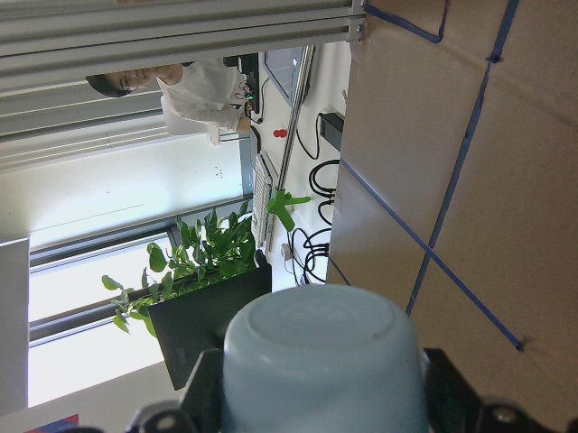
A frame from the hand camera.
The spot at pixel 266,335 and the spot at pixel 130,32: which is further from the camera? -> spot at pixel 130,32
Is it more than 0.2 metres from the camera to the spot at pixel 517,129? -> Yes.
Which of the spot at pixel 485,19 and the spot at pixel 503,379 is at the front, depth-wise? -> spot at pixel 485,19
